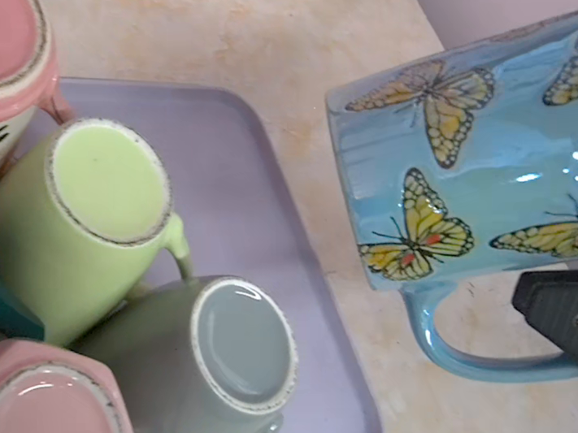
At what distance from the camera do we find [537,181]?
0.735 feet

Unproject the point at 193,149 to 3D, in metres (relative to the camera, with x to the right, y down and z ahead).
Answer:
(-0.070, -0.046, 0.394)

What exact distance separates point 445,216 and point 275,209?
8.10 inches

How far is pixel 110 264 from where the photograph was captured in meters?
0.207

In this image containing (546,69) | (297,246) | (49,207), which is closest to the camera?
(49,207)

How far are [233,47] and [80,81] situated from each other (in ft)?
0.576

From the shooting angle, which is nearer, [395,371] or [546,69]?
[546,69]

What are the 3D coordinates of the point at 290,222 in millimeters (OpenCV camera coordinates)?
(-3, 4, 427)

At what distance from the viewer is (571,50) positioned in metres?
0.228

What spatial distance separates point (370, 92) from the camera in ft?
0.814

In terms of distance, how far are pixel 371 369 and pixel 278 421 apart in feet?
0.673

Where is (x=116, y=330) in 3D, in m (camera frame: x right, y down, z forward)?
(-0.077, 0.048, 0.235)

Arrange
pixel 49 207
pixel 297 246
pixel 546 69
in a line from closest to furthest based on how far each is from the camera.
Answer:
pixel 49 207, pixel 546 69, pixel 297 246

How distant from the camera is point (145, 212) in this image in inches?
8.38

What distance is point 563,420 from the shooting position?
0.553 m

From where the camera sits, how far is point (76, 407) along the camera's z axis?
15.5 centimetres

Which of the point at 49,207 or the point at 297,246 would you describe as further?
the point at 297,246

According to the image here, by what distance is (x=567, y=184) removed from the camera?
0.223 m

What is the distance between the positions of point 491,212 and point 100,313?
157mm

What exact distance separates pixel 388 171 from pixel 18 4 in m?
0.158

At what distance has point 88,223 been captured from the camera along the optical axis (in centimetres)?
19.5

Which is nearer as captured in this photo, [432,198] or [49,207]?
[49,207]
